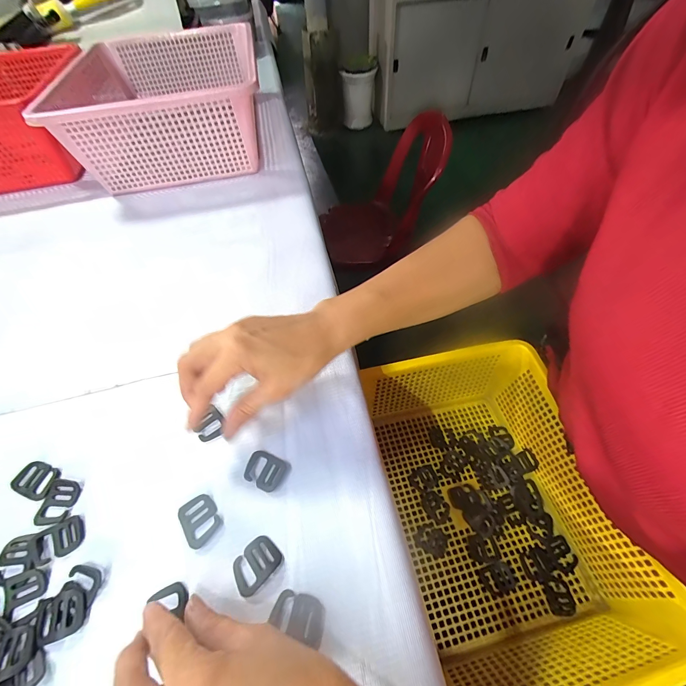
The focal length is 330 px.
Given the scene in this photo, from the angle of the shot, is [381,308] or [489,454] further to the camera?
[489,454]

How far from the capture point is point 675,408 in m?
0.16

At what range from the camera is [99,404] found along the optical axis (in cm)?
30.0

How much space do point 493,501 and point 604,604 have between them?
0.413 feet

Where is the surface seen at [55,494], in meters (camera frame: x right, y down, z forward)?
(-0.229, 0.120, 0.260)

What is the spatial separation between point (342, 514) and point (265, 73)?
1.12 metres

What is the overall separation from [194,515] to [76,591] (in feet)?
0.27

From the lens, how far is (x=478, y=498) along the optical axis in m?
0.39

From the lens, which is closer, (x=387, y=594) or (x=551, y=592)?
(x=387, y=594)

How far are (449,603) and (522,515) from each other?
0.13 metres

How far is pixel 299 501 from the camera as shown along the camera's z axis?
0.813ft

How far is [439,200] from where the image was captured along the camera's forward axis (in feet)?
6.89

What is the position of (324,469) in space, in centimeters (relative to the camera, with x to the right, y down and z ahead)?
(-1.5, 10.1, 26.1)

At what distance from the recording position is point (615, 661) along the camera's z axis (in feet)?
0.84

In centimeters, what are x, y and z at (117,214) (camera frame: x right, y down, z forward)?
(-33.5, -19.1, 48.5)

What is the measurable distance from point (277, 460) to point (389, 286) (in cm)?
17.2

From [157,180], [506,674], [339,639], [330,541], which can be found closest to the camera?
[339,639]

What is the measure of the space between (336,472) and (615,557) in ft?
0.93

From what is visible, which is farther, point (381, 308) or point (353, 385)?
point (353, 385)

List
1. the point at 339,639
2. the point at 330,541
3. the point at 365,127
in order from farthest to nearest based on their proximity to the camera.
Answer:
1. the point at 365,127
2. the point at 330,541
3. the point at 339,639

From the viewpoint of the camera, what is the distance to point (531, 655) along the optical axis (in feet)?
0.95

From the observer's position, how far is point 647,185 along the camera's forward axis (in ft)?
0.56

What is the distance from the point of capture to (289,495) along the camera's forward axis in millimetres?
250
